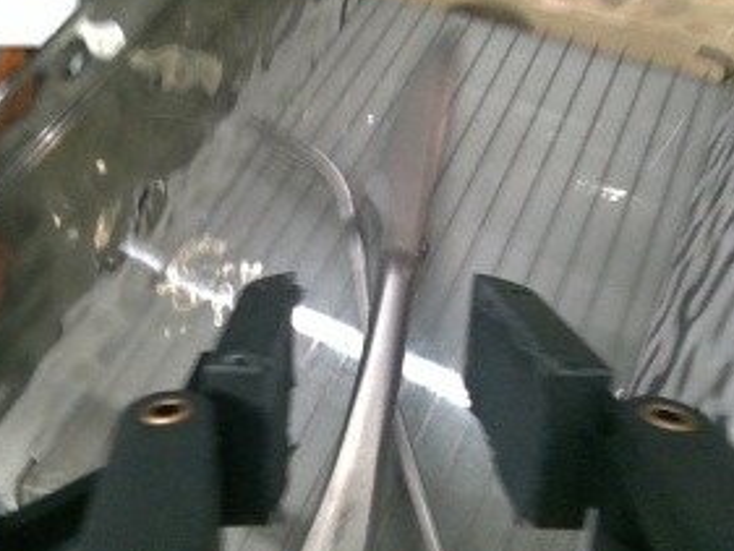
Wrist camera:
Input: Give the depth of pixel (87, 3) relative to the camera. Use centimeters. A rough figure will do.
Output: 14 cm
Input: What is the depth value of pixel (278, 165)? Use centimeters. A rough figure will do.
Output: 21 cm
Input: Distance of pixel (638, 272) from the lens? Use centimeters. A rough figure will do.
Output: 19 cm
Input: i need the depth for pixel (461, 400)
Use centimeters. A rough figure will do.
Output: 17 cm
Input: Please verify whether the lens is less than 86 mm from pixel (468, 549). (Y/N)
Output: N
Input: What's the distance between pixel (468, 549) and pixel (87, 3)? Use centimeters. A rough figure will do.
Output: 18 cm
